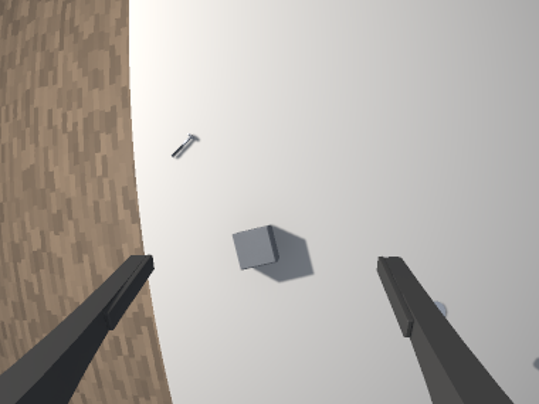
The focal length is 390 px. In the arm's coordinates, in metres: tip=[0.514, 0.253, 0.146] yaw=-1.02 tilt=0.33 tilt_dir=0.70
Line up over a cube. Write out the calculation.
Cube: at (256, 247)
Where the gripper would land: (292, 230)
Error right in the picture ≈ -0.028 m
Error up in the picture ≈ -0.012 m
Picture right, in the arm's axes = (cos(yaw), sin(yaw)) = (cos(-1.02), sin(-1.02)) = (0.523, -0.852)
Picture up, in the arm's axes = (-sin(yaw), cos(yaw)) = (0.852, 0.523)
Move = error right × picture right + error up × picture up = -0.028 × (0.523, -0.852) + (-0.012) × (0.852, 0.523) = (-0.025, 0.018) m
Target = tip + move = (0.514, 0.253) + (-0.025, 0.018) = (0.489, 0.271) m
Distance to move = √((-0.025)² + 0.018²) = 0.031 m
Lined up to begin with (within 0.02 m)? 0.031 ≥ 0.02, so no
